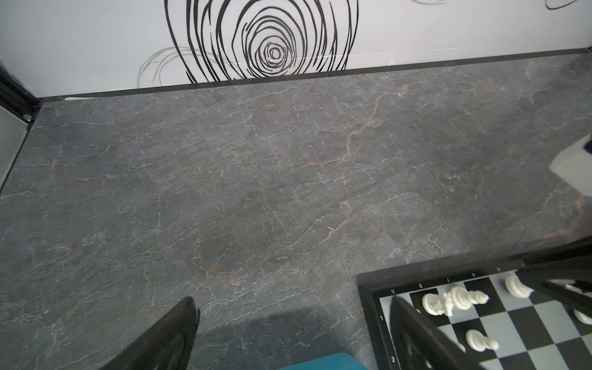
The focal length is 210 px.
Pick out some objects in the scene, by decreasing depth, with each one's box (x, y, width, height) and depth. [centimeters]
1. white chess piece: [450, 286, 39, 24], 20.5 cm
2. white chess piece: [422, 292, 32, 25], 19.7 cm
3. white chess piece: [466, 329, 33, 23], 19.5 cm

